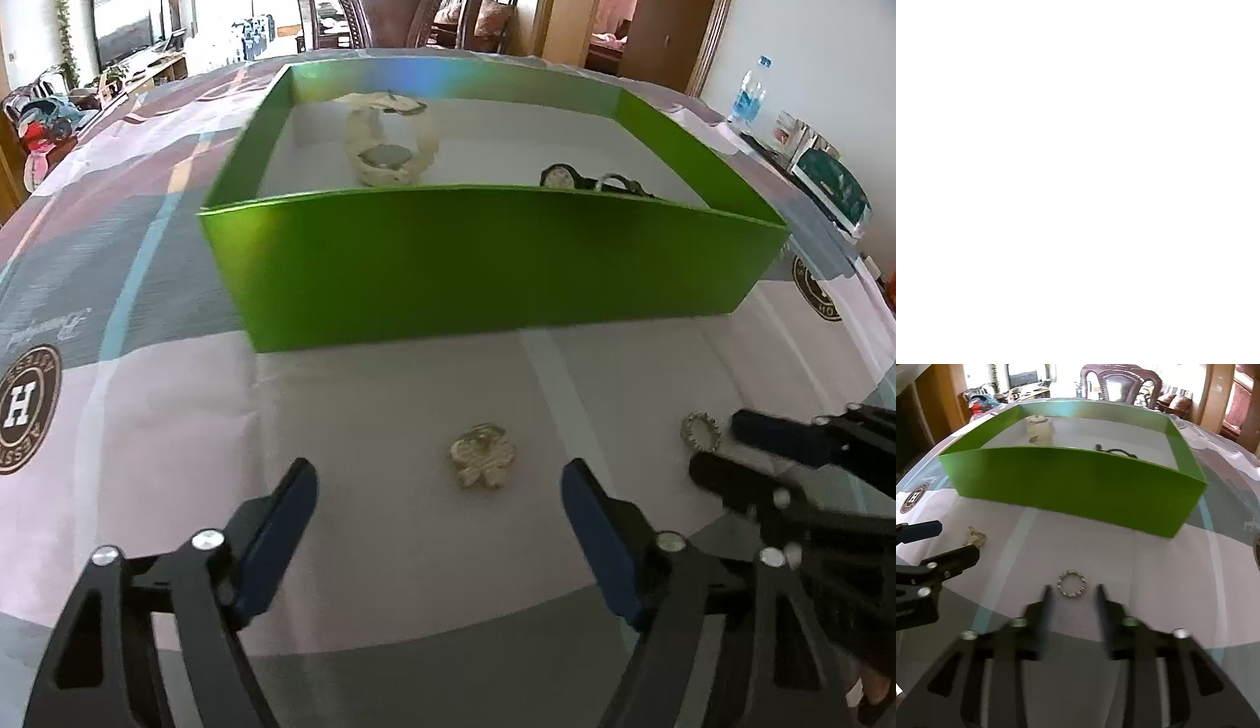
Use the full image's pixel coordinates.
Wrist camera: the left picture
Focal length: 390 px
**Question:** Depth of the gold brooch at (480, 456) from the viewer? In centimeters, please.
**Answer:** Approximately 12.8 centimeters

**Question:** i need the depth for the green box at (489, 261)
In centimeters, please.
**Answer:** Approximately 13.2 centimeters

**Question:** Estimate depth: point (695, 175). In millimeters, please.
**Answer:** Approximately 206 millimeters

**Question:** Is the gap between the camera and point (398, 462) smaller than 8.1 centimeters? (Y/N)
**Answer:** N

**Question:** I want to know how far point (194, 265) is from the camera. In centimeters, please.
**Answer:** Approximately 17.7 centimeters

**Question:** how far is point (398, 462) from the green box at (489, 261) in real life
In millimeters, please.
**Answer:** Approximately 77 millimeters

